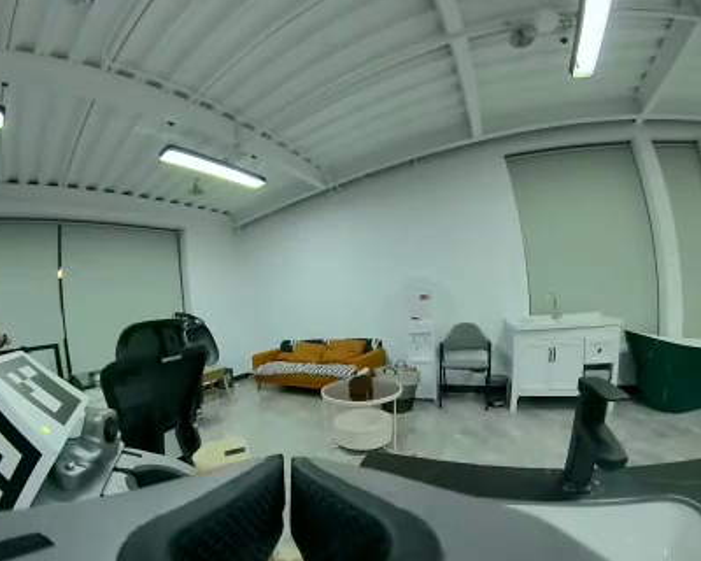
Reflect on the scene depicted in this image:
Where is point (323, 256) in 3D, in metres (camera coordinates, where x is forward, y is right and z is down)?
(4.090, -0.406, -0.367)

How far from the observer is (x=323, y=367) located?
11.024 feet

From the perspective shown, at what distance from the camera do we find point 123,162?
2.393 m

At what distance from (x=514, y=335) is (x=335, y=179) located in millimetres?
2981

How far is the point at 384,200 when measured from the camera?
3.751m

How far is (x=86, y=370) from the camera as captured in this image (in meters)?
2.303

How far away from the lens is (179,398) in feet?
3.406

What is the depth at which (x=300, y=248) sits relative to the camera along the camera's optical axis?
4.264 m

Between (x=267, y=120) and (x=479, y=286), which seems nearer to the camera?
(x=267, y=120)

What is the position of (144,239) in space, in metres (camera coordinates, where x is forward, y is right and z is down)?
(3.374, -3.148, -0.773)

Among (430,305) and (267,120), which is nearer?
(267,120)

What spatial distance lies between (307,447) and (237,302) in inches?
127.35

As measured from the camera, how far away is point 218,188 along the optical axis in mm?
3718

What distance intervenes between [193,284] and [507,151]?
190.41 inches

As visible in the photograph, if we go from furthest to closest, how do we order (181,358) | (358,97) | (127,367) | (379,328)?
(379,328)
(358,97)
(181,358)
(127,367)

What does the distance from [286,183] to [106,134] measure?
2594 millimetres

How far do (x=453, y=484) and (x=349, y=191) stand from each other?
3929 millimetres

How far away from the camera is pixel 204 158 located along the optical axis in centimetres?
228.4

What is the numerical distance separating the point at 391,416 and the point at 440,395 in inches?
41.95

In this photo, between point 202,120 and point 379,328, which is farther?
point 379,328

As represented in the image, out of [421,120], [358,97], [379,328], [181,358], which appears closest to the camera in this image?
[181,358]

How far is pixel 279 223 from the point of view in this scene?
14.640 ft

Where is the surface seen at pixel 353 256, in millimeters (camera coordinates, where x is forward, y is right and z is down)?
(3895, 43, -341)
